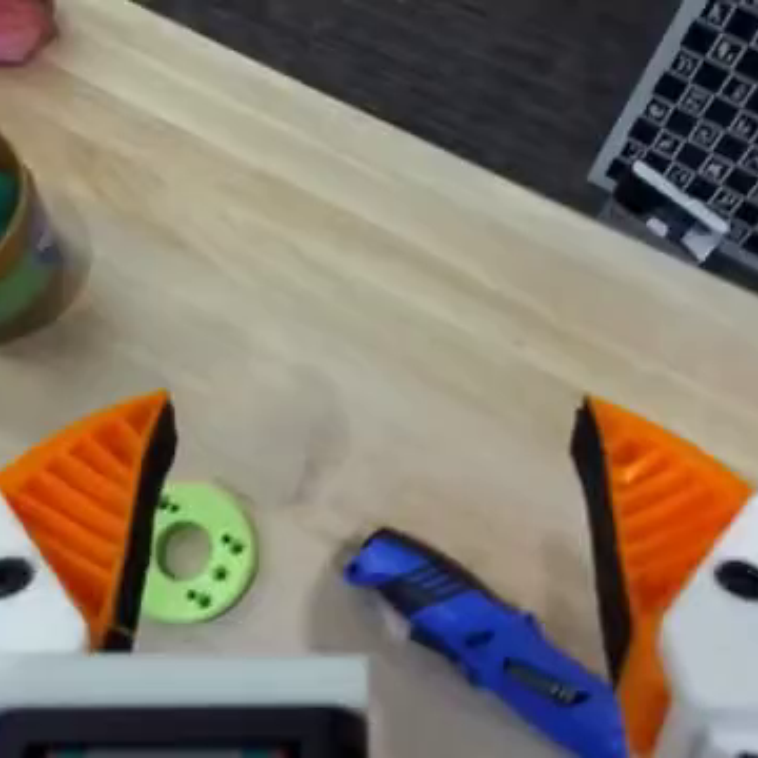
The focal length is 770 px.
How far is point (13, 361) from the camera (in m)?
0.554
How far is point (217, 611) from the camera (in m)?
0.481
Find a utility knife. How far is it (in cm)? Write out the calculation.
Position in the image: (481, 645)
Endpoints: (470, 683), (522, 611)
Size in pixels = √((522 − 470)² + (683 − 611)²) = 89 px
Actual size ≈ 5.2 cm
Distance from the camera = focal length × actual size / size in pixels = 770 × 5.2 / 89 = 45.0 cm
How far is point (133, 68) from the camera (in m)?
0.643
